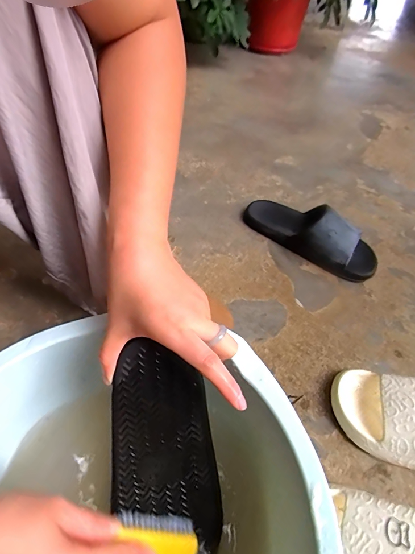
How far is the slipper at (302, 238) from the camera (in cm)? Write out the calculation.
Edges: (250, 203), (375, 272)
True size across the view: about 27.1 cm
Apparent size = sqrt((375 - 250)^2 + (272 - 203)^2) = 143 px
Focal length: about 330 px
Distance from the camera = focal length * true size / apparent size = 330 * 27.1 / 143 = 62.5 cm
